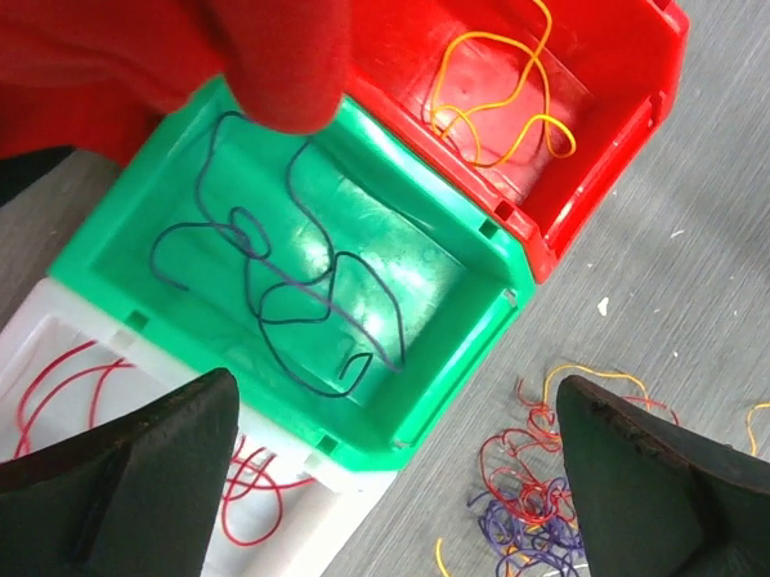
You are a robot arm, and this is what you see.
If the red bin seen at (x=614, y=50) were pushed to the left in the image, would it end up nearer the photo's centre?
yes
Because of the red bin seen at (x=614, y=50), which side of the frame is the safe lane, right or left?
left
